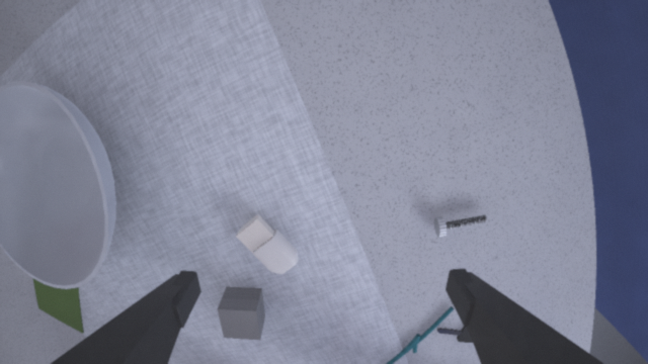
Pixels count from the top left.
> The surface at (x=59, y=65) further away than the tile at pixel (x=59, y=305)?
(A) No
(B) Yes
(A) No
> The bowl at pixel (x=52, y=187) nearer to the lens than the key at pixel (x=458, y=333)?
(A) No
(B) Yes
(B) Yes
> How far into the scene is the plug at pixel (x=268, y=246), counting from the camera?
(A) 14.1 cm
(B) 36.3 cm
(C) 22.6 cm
(C) 22.6 cm
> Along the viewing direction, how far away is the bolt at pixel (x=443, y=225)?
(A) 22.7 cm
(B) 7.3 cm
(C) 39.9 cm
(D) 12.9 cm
(A) 22.7 cm
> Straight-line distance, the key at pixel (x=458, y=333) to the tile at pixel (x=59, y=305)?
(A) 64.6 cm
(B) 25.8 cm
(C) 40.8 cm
(C) 40.8 cm
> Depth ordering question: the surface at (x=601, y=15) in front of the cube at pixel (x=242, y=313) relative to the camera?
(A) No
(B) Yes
(A) No
